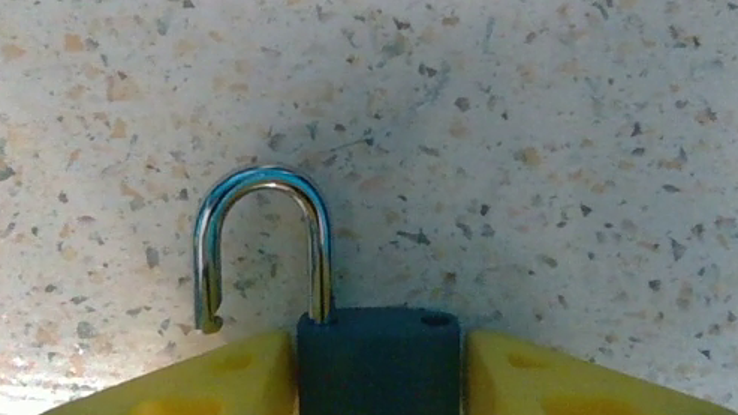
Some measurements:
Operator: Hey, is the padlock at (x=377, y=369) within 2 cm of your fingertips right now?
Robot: yes
